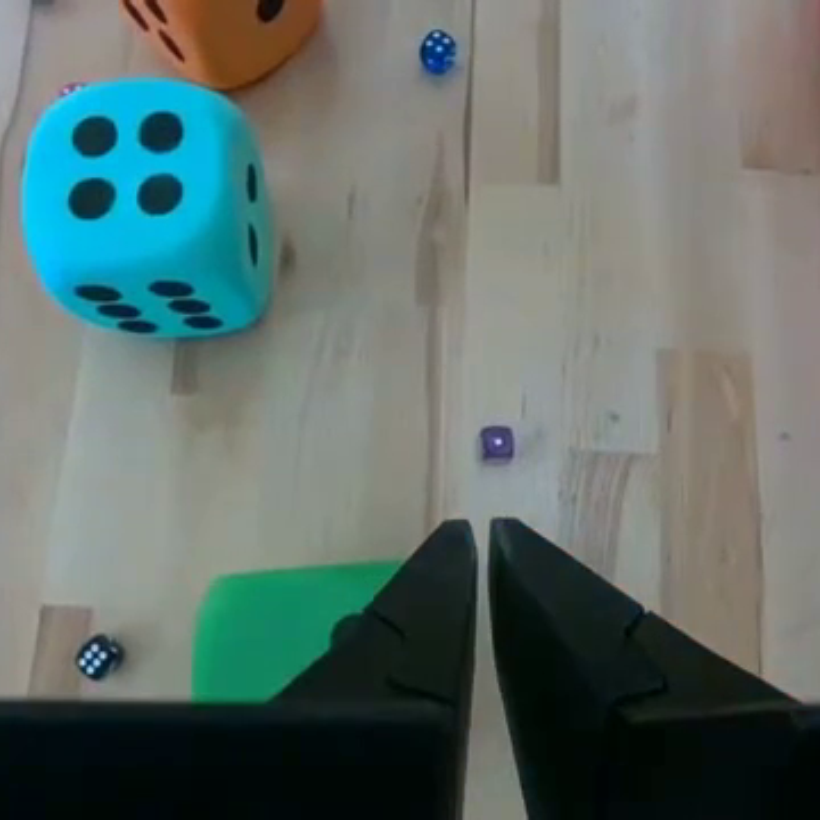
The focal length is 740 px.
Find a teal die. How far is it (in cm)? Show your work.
Location: (144, 197)
Opposite edges: (149, 80), (149, 335)
Apparent size = 335 − 80 = 255 px
Physical size ≈ 10.0 cm
Distance from the camera = focal length × physical size ÷ apparent size = 740 × 10.0 ÷ 255 = 29.0 cm
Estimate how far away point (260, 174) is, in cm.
33.0
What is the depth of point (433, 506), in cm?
31.9
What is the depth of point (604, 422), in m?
0.325
